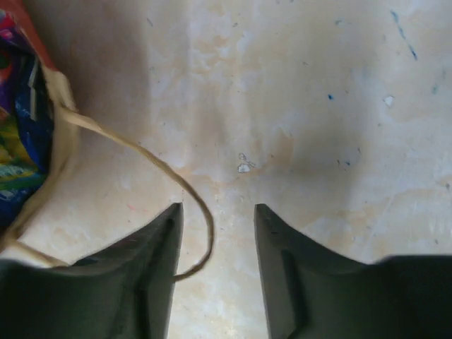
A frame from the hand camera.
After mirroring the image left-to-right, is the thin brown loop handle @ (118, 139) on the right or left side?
Right.

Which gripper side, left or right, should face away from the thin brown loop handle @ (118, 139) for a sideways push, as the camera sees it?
Right.

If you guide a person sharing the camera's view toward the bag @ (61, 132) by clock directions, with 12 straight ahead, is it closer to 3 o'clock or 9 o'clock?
9 o'clock.

